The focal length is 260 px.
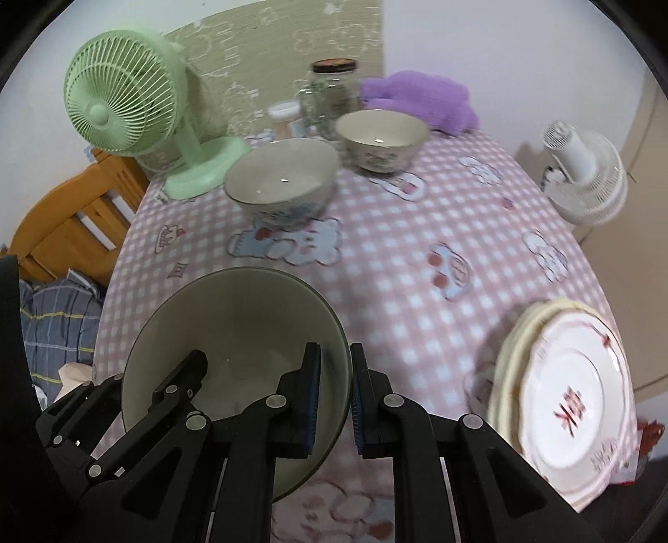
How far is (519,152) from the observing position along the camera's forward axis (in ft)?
1.726

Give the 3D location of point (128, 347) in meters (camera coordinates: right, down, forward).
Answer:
(-0.244, 0.073, 0.231)

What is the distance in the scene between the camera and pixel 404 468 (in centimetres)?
5.0

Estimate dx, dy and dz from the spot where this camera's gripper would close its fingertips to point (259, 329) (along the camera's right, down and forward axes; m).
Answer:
(-0.045, -0.010, 0.020)

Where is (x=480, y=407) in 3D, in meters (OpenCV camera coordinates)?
(0.128, 0.104, 0.177)

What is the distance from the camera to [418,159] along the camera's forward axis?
0.346 metres

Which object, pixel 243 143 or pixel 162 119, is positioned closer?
pixel 162 119

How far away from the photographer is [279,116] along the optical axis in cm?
33.7

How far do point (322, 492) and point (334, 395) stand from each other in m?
0.132

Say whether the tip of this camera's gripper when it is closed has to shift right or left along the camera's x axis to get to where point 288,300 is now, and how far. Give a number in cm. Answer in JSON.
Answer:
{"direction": "left", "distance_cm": 2.3}

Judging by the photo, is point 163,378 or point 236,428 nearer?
point 236,428

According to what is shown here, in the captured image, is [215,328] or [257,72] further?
[257,72]

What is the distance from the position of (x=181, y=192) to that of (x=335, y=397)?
0.406 meters

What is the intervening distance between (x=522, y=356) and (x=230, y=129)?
579 mm

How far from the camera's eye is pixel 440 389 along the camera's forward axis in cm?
19.0

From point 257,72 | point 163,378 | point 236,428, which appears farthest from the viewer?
point 257,72

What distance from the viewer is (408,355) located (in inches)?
8.23

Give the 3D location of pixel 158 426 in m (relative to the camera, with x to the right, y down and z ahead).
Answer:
(-0.073, 0.059, 0.078)

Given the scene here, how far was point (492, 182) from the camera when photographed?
0.315 metres

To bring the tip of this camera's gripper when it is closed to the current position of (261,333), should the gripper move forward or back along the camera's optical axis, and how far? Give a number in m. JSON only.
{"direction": "forward", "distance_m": 0.021}

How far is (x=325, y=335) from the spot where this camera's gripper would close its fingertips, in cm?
1.9

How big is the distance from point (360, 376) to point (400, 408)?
2.3 centimetres

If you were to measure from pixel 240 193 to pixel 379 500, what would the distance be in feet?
1.053

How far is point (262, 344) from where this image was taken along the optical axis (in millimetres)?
152

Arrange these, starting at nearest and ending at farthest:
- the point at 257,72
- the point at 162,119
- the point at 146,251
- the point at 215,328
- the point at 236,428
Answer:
the point at 236,428
the point at 215,328
the point at 162,119
the point at 146,251
the point at 257,72

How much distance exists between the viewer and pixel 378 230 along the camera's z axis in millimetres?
280

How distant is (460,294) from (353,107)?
1.069 ft
